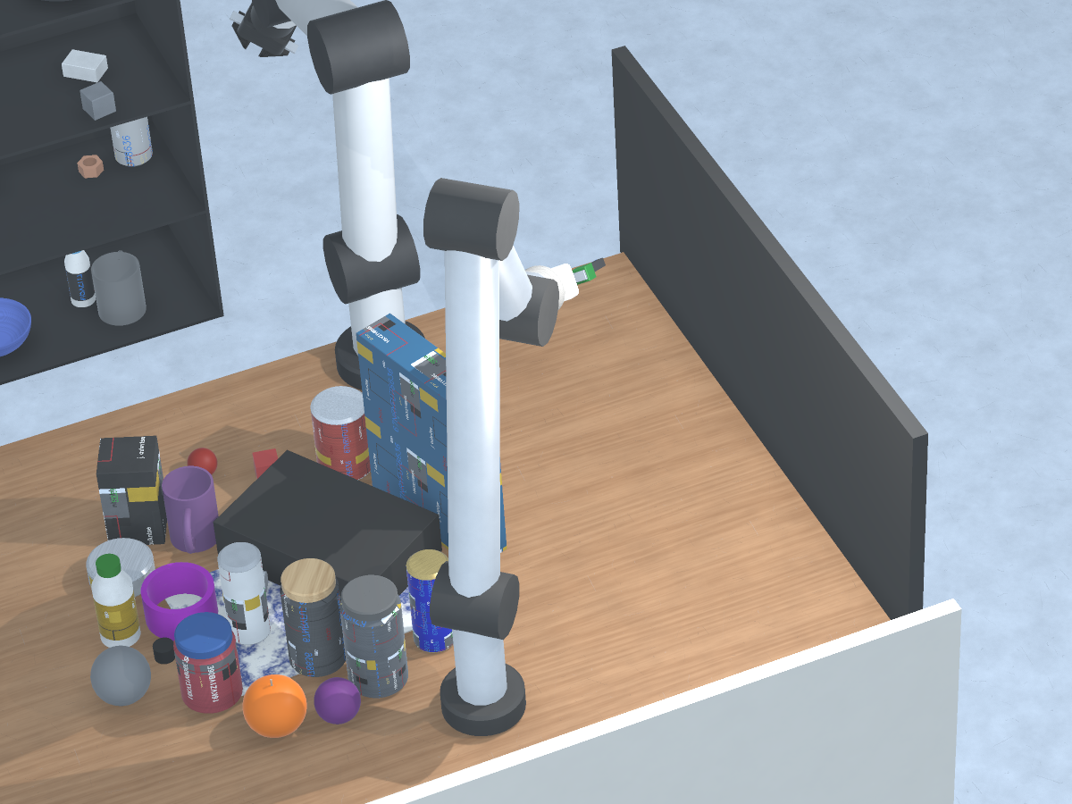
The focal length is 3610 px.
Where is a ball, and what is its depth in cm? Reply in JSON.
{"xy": [121, 675], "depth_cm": 437.2}
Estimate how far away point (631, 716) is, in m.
4.18
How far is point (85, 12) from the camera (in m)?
5.92
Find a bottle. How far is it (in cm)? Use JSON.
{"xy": [114, 603], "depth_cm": 444.4}
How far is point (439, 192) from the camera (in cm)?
396.3
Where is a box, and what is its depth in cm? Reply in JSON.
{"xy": [327, 523], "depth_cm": 455.0}
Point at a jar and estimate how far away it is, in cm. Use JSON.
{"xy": [207, 663], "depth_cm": 433.8}
